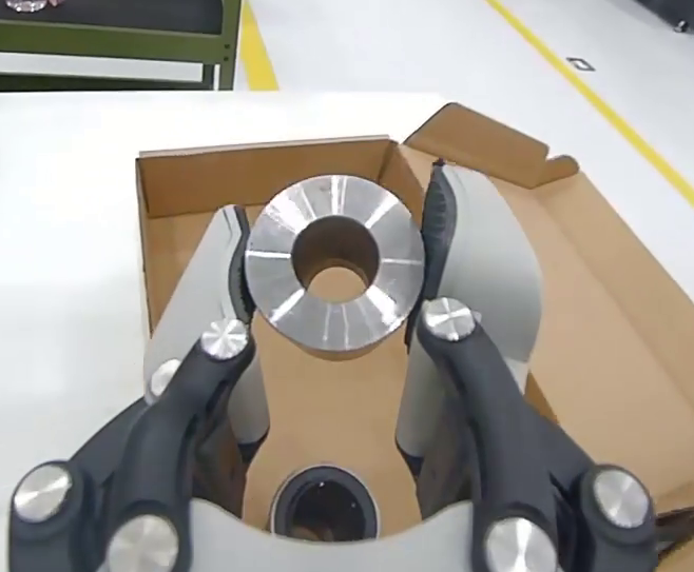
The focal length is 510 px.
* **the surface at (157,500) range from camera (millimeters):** 68
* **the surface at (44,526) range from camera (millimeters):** 71
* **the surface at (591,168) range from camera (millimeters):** 1519
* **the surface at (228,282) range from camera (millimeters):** 105
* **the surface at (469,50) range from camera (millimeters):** 1844
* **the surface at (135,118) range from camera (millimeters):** 472
